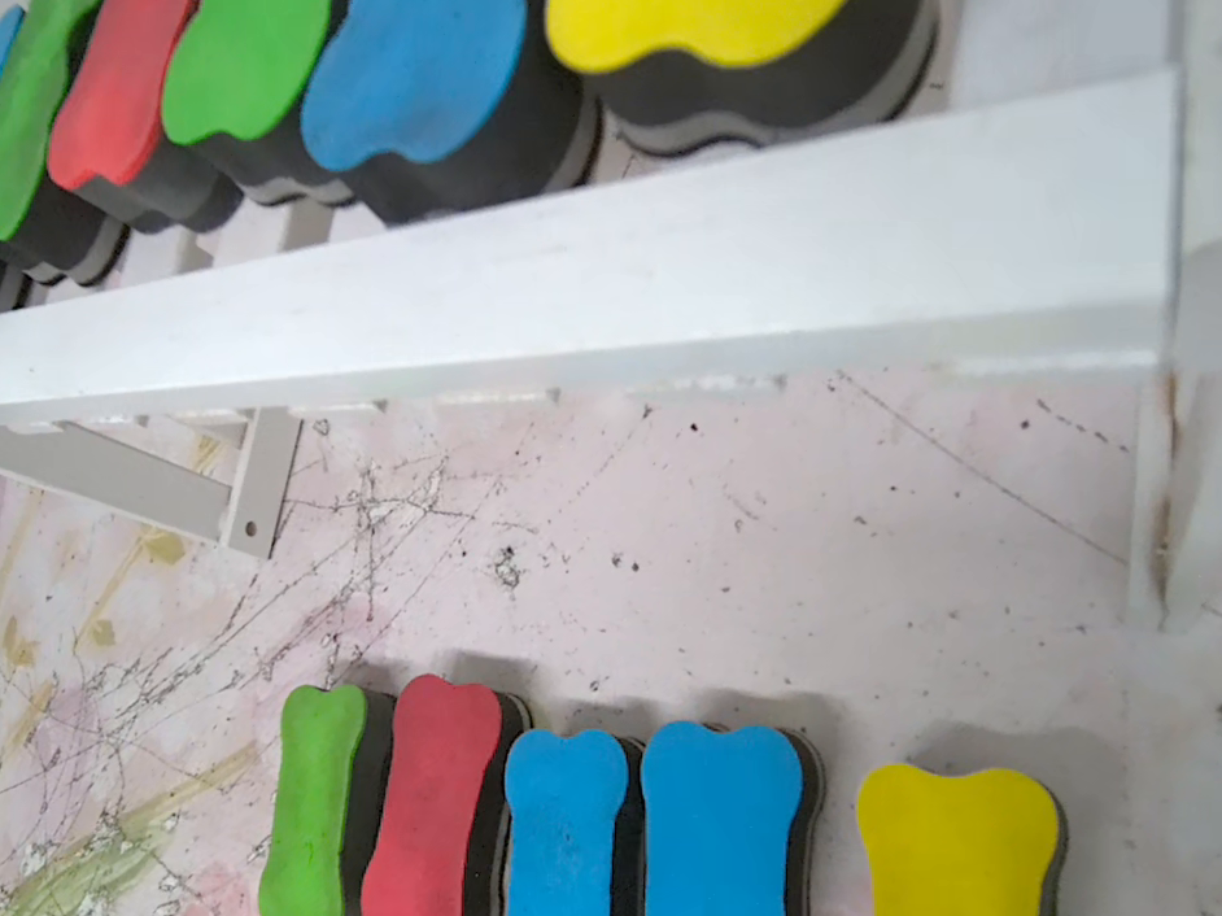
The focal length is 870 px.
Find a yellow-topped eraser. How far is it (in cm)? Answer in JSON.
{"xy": [965, 840], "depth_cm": 17.3}
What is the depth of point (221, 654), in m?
0.345
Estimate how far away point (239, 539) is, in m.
0.328
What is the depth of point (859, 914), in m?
0.199
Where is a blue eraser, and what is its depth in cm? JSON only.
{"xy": [567, 775], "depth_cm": 22.8}
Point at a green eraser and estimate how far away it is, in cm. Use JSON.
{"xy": [334, 727], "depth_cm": 27.5}
